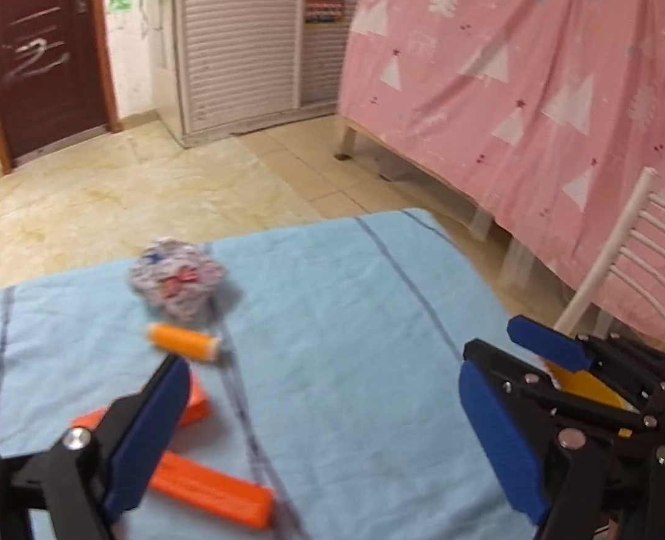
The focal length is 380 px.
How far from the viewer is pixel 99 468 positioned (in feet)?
0.20

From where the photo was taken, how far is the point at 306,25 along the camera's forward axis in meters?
1.95

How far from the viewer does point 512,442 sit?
76 mm

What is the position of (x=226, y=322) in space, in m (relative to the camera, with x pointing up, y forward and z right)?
(-0.040, 0.285, -0.082)

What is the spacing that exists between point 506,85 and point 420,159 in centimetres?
50.5

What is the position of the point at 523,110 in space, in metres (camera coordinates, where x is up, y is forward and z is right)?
(0.567, 1.152, 0.687)

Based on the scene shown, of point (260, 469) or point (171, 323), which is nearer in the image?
point (260, 469)

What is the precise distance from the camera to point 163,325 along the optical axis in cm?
25.7

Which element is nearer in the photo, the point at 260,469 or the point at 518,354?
the point at 260,469

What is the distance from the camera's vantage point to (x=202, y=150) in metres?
1.98

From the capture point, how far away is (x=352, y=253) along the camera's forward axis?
0.35 metres

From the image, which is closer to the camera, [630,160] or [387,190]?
[630,160]

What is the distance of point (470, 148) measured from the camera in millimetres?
1352

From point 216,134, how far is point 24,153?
137.1 cm

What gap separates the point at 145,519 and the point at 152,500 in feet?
0.05

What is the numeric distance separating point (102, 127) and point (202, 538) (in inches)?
105.45

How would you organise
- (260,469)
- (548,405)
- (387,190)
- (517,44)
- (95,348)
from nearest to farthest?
(548,405) < (260,469) < (95,348) < (517,44) < (387,190)

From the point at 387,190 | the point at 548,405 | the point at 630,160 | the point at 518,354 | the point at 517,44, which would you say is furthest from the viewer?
the point at 387,190

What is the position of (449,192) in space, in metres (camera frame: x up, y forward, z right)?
(0.379, 1.770, 0.572)

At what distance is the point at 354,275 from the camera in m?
0.33

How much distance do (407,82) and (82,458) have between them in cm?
166.8

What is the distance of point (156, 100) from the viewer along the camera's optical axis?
2.13 meters

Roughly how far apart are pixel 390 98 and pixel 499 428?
1685mm
